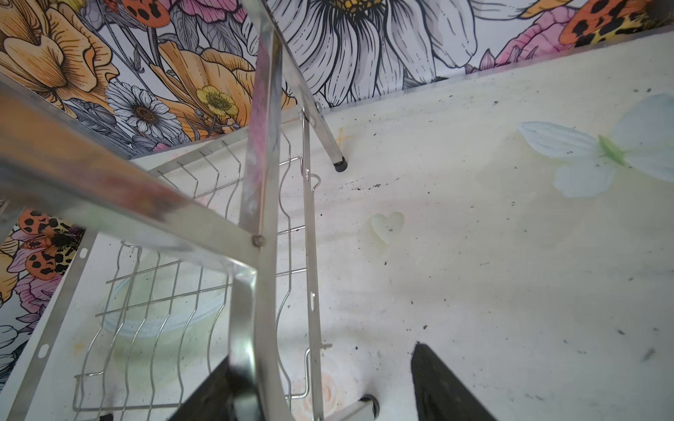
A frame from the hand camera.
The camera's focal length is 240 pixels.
which one closer to camera, the surface at 353,103 or the surface at 291,42?
The surface at 291,42.
As seen in the photo, which lies farther from the camera: the surface at 221,218 or the surface at 252,127?
The surface at 252,127.
What's the camera's distance to the surface at 386,168? [inches]
~11 inches.
What's the depth to the surface at 105,27? [inches]
~12 inches.
Please tell me the depth of the surface at 476,292 as seen from the camera. [inches]
~7 inches.
